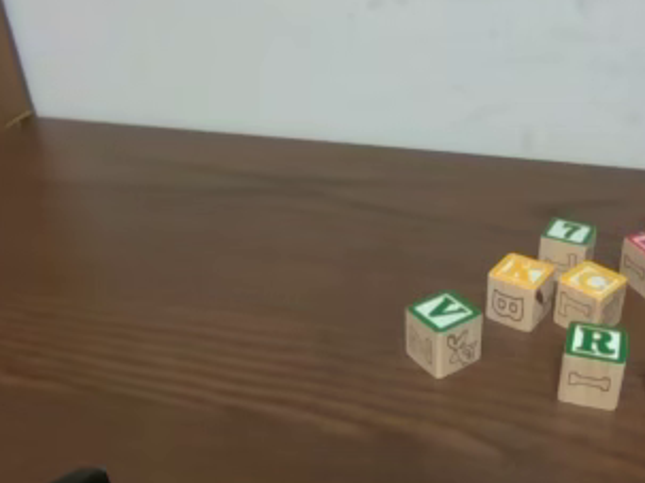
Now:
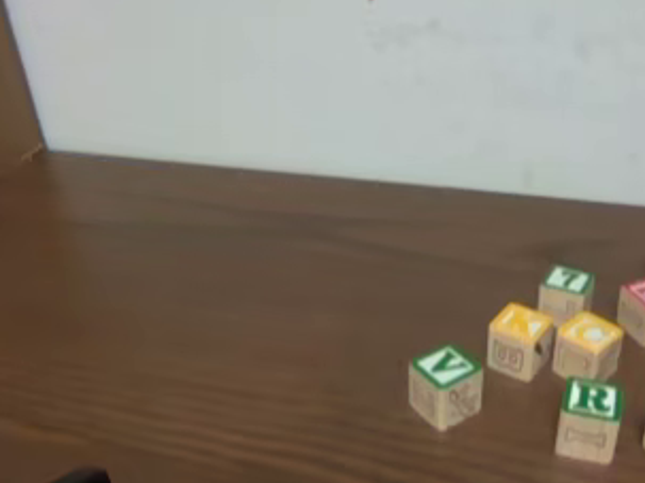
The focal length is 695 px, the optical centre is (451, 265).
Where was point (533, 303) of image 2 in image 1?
[533, 254]
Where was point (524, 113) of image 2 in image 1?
[523, 74]
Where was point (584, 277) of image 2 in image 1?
[585, 230]
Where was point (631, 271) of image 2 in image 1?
[633, 227]
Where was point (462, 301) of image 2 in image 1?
[460, 255]
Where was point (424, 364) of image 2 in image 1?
[421, 309]
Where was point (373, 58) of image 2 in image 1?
[369, 17]
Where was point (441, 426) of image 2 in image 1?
[439, 374]
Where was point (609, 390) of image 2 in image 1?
[613, 334]
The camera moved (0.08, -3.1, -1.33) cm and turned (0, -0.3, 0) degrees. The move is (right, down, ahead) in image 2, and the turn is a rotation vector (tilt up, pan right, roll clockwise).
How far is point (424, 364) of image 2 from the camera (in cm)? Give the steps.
In image 1: (421, 309)
Lens distortion: small
Corrected for the turn = (421, 309) rotated by (0, 0.3, 0) degrees = (425, 309)
Shift in y = 309 − 364 = -55 px
Pixels from centre = 309 − 265 = 44 px
Depth = (focal length × move down − pixels from centre × move ahead) / shift = (695 × (-3.1) − 44 × (-1.33)) / (-55) = (-2154.5 − (-58.52)) / (-55) = -2095.98 / (-55) = 38.1 cm
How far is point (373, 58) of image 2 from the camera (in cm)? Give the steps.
In image 1: (369, 17)
Lens distortion: small
Corrected for the turn = (369, 17) rotated by (0, 0.3, 0) degrees = (373, 17)
Shift in y = 17 − 58 = -41 px
Pixels from centre = 17 − 265 = -248 px
Depth = (focal length × move down − pixels from centre × move ahead) / shift = (695 × (-3.1) − (-248) × (-1.33)) / (-41) = (-2154.5 − 329.84) / (-41) = -2484.34 / (-41) = 60.6 cm
